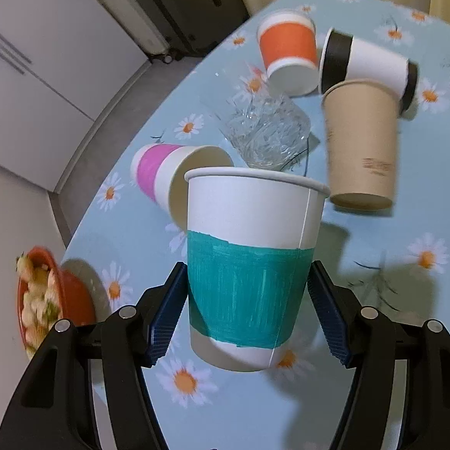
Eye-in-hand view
[request] 20 millimetres of clearance, enough for the teal-banded paper cup at (x=252, y=222)?
A. Yes B. No
[reply] B
[request] Give the depth of the pink-striped cup at (x=160, y=167) relative to the camera.
A. 521 millimetres B. 307 millimetres C. 107 millimetres D. 181 millimetres
[reply] D
[request] which one is more distant the brown cup at (x=361, y=109) or the teal-banded paper cup at (x=252, y=222)
A. the teal-banded paper cup B. the brown cup
[reply] B
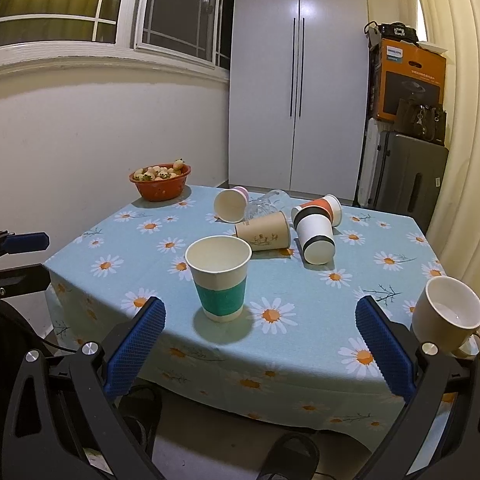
[request] Give the depth of the teal-banded paper cup at (x=217, y=260) relative to the camera.
A. 292 millimetres B. 585 millimetres
[reply] A
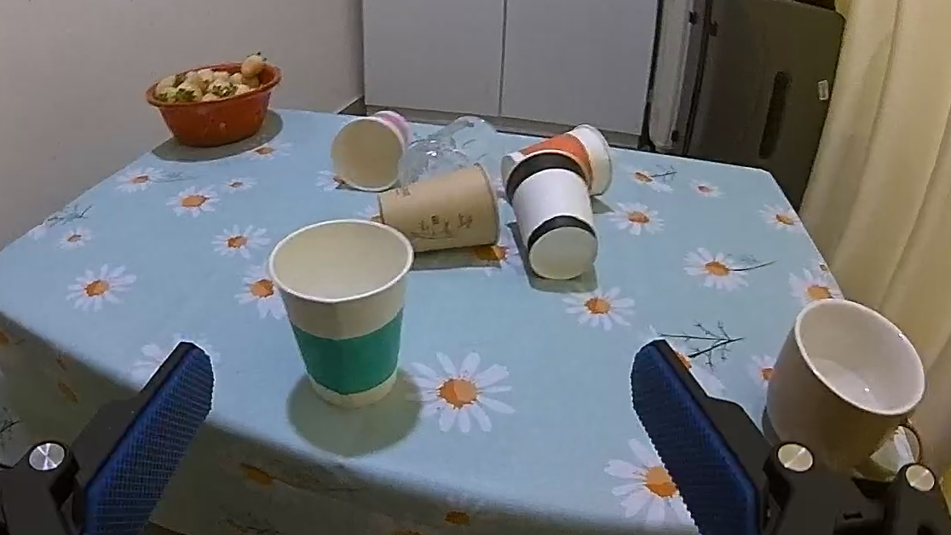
[request] Give the depth of the brown paper cup at (x=450, y=209) relative to the camera.
A. 400 millimetres B. 59 millimetres C. 112 millimetres D. 212 millimetres
[reply] A
